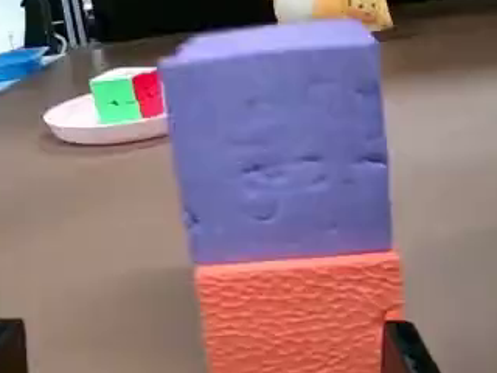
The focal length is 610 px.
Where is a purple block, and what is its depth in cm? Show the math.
Position in the image: (277, 132)
Opposite edges: (173, 151), (383, 133)
Size in pixels = √((383 − 173)² + (151 − 133)²) = 211 px
Actual size ≈ 5.8 cm
Depth = focal length × actual size ÷ size in pixels = 610 × 5.8 ÷ 211 = 16.8 cm
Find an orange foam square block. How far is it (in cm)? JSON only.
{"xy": [291, 325], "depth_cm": 17.8}
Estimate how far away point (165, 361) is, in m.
0.234
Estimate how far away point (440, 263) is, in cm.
27.7
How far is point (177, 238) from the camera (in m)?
0.340
